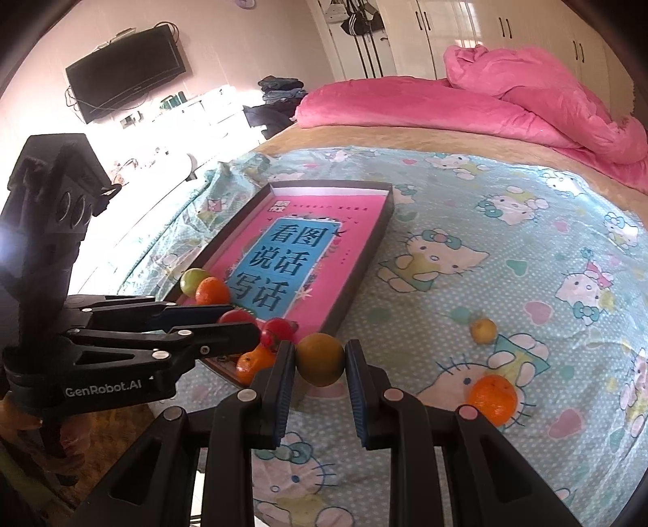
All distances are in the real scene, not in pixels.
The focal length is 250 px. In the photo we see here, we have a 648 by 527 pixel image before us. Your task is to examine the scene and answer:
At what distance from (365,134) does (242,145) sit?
1.139m

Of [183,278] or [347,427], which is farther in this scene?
[183,278]

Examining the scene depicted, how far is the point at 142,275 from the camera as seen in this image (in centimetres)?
40.3

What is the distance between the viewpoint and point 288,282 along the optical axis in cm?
28.3

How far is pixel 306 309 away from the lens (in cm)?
25.3

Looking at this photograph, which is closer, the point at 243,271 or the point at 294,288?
the point at 294,288

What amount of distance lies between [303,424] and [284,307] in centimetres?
12.4

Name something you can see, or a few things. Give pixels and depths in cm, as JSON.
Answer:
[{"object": "bedsheet", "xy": [466, 251], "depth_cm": 25.2}, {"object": "small yellow fruit", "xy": [483, 330], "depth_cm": 18.1}, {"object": "brownish orange", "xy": [320, 359], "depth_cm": 11.2}, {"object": "tangerine", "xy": [492, 399], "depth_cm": 13.4}]

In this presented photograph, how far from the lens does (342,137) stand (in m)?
0.585

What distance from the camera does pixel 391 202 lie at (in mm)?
317

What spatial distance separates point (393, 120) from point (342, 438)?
2.454 feet

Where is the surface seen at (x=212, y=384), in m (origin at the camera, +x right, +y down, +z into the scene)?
(-0.115, 0.106, 0.229)

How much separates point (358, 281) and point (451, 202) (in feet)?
0.656

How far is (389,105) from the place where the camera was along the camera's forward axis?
0.581 metres

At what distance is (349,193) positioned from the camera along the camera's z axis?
35.5 centimetres

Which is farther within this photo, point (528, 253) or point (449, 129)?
point (449, 129)

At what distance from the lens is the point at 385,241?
295 mm

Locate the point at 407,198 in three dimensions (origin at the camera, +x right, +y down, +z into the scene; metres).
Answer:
(0.129, -0.127, 0.342)
